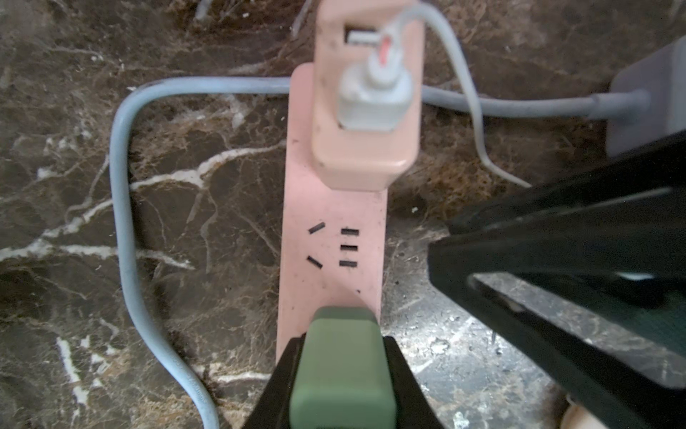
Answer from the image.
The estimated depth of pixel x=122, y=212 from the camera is 12.9 cm.
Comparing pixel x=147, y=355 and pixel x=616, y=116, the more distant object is pixel x=147, y=355.
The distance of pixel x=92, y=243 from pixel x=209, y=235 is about 6.9 cm.
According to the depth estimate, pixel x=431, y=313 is 12.8 cm from the camera.
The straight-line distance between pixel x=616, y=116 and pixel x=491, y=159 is 5.2 cm.
